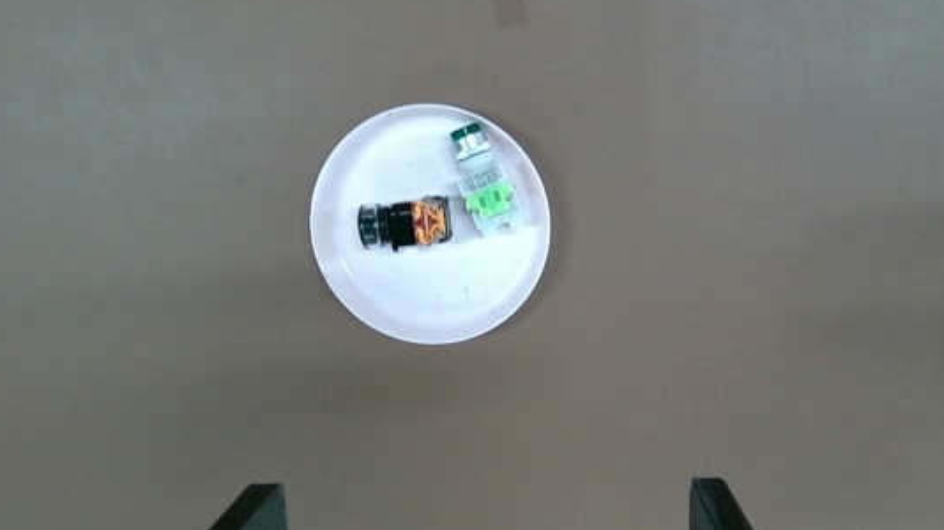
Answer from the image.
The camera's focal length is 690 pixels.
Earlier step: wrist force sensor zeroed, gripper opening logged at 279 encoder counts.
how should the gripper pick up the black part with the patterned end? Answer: Close the jaws gently across its narrow width and lift straight up so it doesn't roll or knock its neighbour.
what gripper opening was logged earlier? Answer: 279 encoder counts
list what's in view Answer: round plate, two small switch-like parts, two dark gripper tips
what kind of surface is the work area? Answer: It's a plain, flat brownish surface with a slightly uneven sheen.
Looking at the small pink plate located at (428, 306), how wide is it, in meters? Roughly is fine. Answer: Approx. 0.19 metres.
